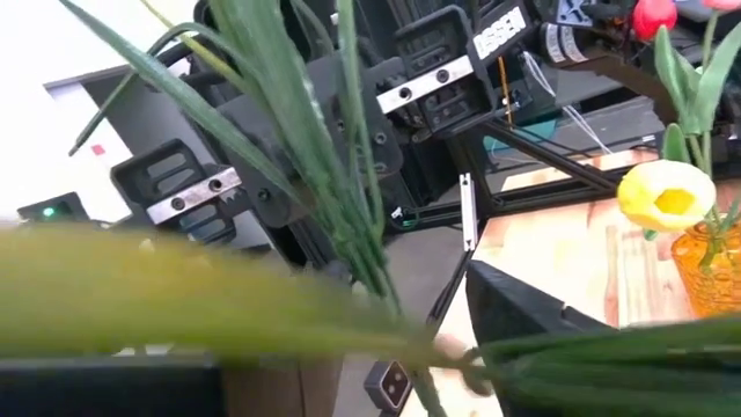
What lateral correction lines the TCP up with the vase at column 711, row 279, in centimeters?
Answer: Just about 30.3 cm to the right.
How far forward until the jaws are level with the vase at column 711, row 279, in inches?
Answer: Estimated 8.2 in.
